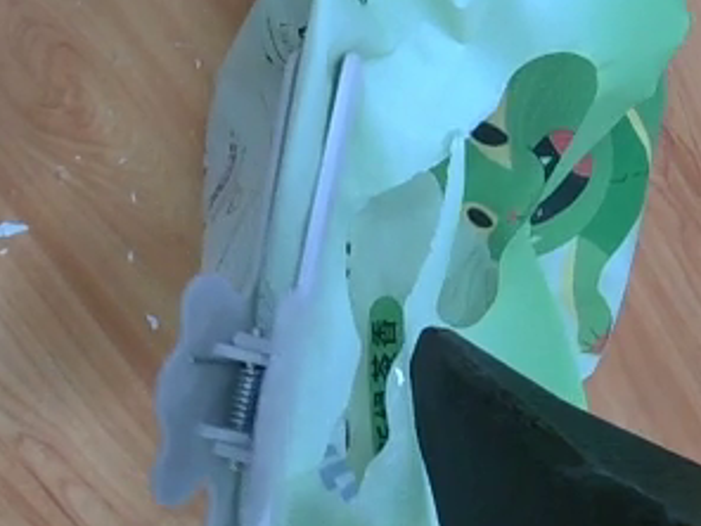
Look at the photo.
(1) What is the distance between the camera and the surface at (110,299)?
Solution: 32.7 centimeters
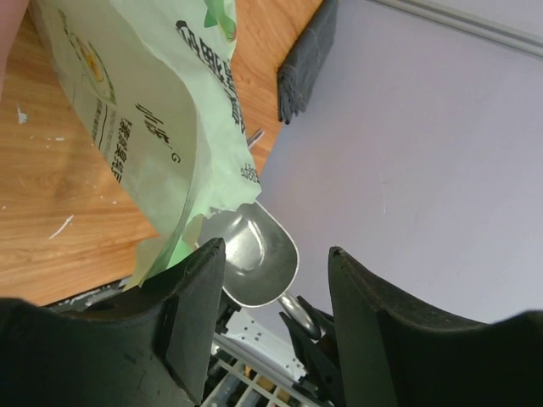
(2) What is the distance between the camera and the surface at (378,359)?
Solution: 7.0 centimeters
